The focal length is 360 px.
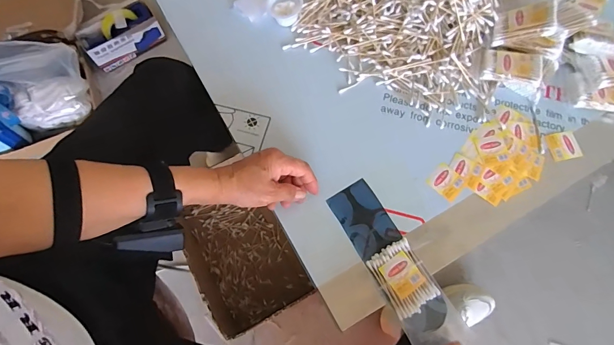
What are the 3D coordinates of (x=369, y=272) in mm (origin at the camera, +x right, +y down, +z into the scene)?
(76, 122, 433)

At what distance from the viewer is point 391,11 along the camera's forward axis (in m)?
0.52

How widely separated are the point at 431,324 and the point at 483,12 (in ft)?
1.37

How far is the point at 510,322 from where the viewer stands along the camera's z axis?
84.4 cm

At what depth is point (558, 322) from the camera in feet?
2.77

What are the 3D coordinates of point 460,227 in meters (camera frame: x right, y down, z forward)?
(0.197, 0.070, 0.457)

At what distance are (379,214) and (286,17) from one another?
0.32 m

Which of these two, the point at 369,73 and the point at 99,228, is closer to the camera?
the point at 99,228

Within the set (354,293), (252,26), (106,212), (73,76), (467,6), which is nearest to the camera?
(106,212)

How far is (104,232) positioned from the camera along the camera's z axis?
345 millimetres

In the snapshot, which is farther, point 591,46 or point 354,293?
point 591,46

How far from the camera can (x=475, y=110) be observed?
1.662 feet

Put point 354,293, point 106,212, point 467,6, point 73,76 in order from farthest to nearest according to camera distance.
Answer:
point 73,76
point 467,6
point 354,293
point 106,212

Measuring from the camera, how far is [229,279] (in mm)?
843

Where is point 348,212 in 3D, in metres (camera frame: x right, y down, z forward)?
(0.053, 0.052, 0.462)

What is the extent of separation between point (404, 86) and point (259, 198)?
26.9 centimetres

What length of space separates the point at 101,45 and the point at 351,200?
869 millimetres

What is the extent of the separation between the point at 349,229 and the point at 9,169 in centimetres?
34.3

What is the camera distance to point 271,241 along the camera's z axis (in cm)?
88.1

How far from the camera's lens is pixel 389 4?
51.8cm

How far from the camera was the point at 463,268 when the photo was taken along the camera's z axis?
890 mm

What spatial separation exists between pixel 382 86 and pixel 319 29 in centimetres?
13.2

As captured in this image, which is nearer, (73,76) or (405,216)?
(405,216)
